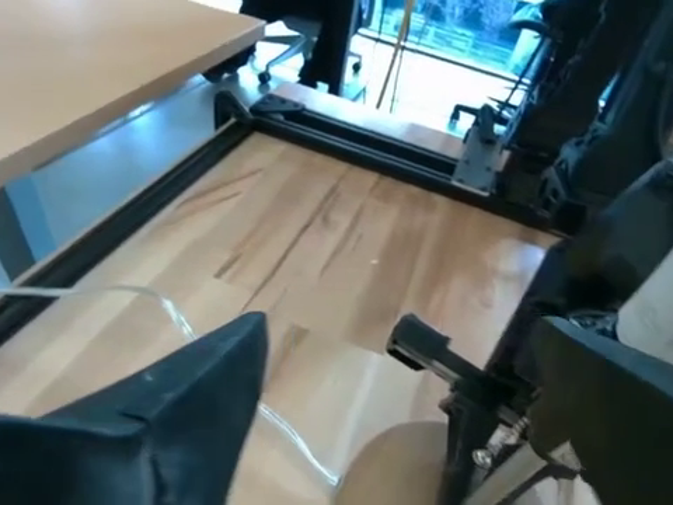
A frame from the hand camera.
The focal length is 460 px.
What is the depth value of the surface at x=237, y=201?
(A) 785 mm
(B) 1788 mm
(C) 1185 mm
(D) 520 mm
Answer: (D) 520 mm
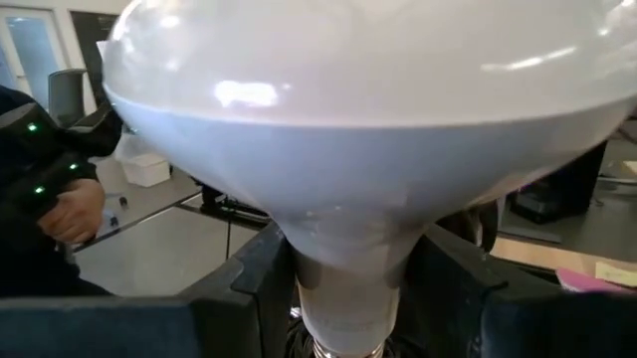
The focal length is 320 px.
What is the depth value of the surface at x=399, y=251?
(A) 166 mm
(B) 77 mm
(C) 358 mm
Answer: (B) 77 mm
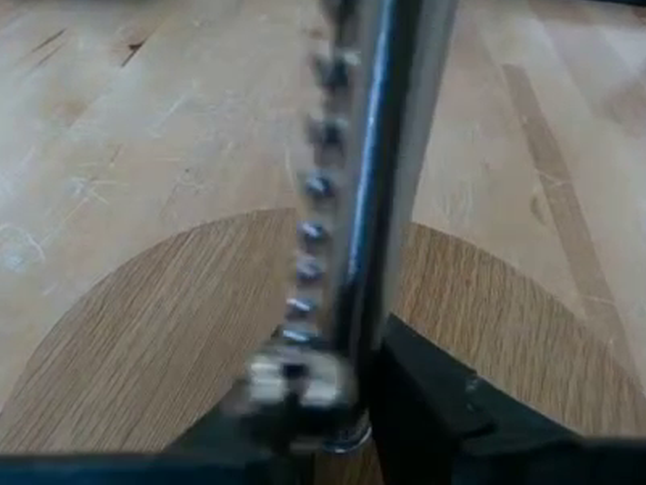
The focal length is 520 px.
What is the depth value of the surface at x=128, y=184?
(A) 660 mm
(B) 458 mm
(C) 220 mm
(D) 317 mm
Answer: (C) 220 mm
